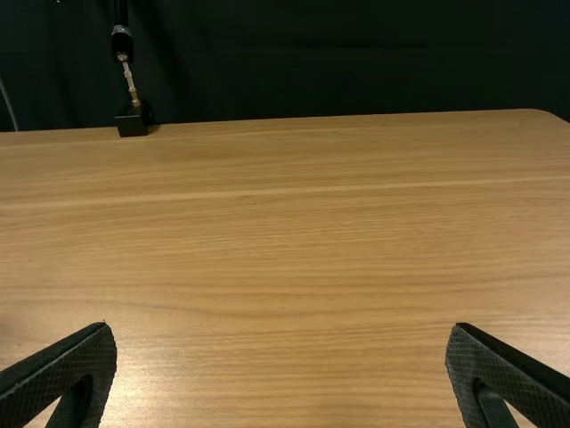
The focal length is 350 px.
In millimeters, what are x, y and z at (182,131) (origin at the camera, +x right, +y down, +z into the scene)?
(-162, -140, 576)

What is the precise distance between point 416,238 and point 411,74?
1.430 ft

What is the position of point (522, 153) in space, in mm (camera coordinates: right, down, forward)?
(334, -85, 470)

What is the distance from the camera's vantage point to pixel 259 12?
60.5cm

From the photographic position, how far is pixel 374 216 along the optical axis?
0.372 meters

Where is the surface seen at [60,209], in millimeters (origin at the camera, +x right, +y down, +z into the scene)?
(-259, -7, 405)

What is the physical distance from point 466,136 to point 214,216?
0.397 meters

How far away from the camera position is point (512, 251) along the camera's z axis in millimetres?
319

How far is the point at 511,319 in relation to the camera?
26.2 cm

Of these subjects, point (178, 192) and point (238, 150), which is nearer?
point (178, 192)

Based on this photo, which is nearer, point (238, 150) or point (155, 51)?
point (238, 150)

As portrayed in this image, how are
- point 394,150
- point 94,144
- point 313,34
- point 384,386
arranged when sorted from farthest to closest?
point 313,34, point 94,144, point 394,150, point 384,386

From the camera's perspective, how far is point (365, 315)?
0.271 m

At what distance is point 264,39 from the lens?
2.062 feet

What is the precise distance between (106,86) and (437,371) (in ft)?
2.417

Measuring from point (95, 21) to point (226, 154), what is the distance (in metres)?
0.390

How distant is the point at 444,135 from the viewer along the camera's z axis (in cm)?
52.6

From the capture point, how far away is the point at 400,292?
28.7 centimetres

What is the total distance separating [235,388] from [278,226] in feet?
0.565

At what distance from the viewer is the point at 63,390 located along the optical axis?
0.074 m

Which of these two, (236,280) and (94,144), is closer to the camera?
(236,280)

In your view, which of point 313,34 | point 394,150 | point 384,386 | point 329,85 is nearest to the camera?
point 384,386

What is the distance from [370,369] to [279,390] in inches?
2.50
